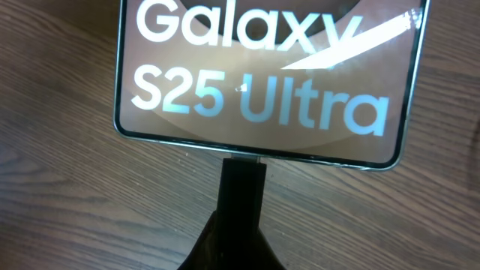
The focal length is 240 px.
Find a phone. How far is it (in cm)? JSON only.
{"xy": [267, 78], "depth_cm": 6.2}
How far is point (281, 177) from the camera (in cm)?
25.4
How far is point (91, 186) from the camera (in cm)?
26.6
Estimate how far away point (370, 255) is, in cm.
24.2
